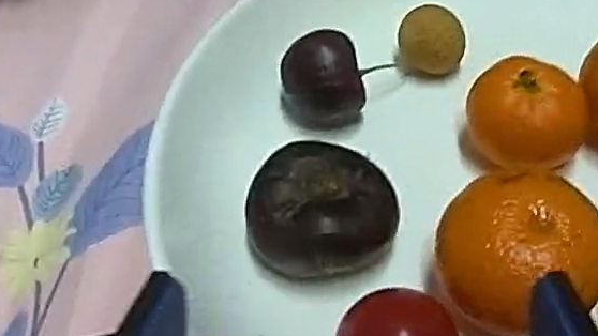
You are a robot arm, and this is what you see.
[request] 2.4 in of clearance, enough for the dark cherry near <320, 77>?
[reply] yes
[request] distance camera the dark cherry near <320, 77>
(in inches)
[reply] 8 in
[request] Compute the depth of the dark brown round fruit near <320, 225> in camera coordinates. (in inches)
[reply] 7 in
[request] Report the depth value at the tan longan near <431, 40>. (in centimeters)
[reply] 23 cm
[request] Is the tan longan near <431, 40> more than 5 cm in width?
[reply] no
